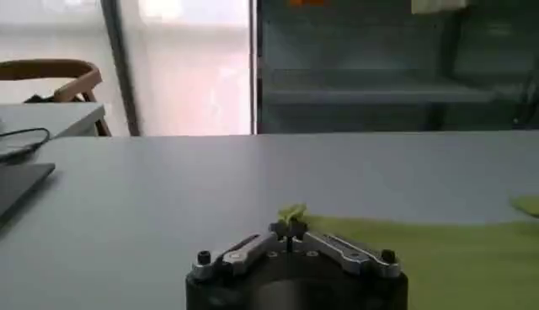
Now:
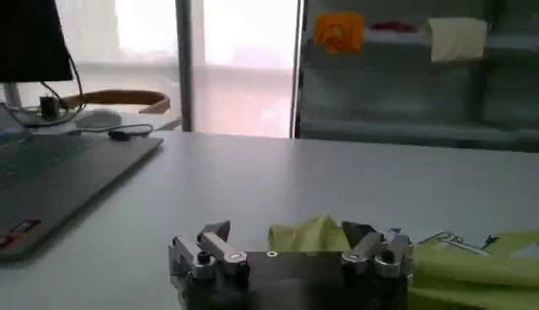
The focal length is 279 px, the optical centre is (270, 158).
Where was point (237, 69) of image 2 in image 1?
[181, 28]
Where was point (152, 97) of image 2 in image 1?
[78, 68]
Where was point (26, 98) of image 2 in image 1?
out of view
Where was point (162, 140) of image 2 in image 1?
[52, 166]
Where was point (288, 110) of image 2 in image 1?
[246, 75]
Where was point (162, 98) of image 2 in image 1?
[90, 69]
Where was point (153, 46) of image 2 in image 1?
[66, 0]
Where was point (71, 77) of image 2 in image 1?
out of view
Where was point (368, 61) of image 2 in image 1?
[334, 12]
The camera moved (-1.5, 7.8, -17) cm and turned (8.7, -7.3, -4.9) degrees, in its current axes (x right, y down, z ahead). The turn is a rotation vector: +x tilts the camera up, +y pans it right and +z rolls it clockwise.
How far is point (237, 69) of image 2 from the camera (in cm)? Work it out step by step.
In image 1: (181, 28)
Lens distortion: small
With the camera's turn undone = (181, 28) rotated by (-8.7, 7.3, 4.9) degrees = (231, 74)
Shift in x = 231 - 237 = -6 px, too small to triangulate
Depth by eye ≈ 170.8 cm
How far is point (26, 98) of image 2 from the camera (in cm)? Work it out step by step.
In image 1: out of view, so can't triangulate
Depth by eye ≈ 186.2 cm
